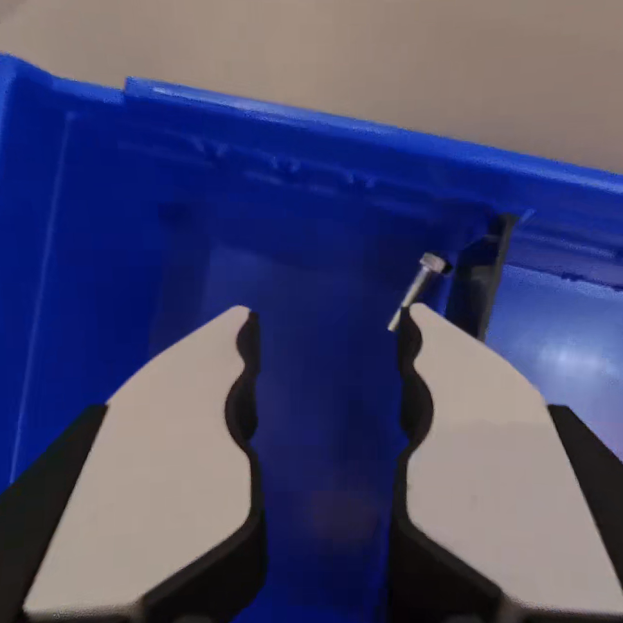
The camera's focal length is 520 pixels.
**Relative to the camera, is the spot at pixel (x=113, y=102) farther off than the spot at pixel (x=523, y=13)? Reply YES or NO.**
NO

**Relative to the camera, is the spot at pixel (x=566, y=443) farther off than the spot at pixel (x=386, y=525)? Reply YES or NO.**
NO

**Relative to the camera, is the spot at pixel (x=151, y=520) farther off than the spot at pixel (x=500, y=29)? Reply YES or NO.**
NO

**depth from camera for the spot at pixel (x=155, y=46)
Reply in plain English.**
It's roughly 0.242 m from the lens.

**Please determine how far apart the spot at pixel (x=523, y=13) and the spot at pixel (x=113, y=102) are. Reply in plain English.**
Straight line: 0.174 m.

